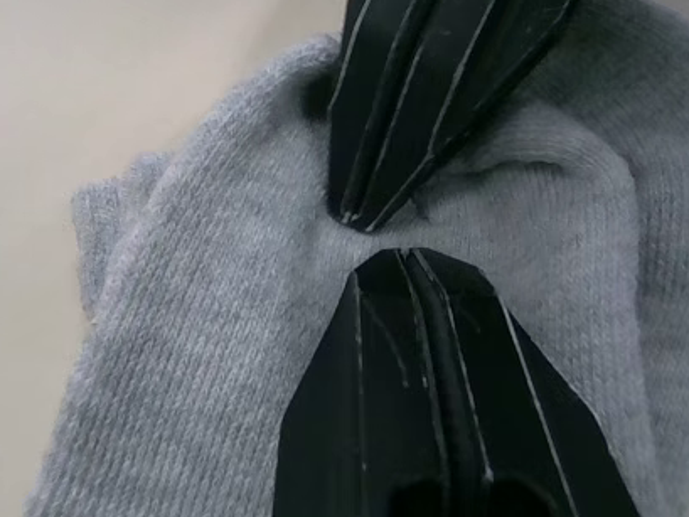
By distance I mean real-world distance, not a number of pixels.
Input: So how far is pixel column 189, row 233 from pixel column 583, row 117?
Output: roughly 64 millimeters
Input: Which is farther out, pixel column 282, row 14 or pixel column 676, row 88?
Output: pixel column 282, row 14
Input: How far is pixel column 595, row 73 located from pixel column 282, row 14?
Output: roughly 76 millimeters
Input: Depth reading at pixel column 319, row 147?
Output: roughly 106 millimeters
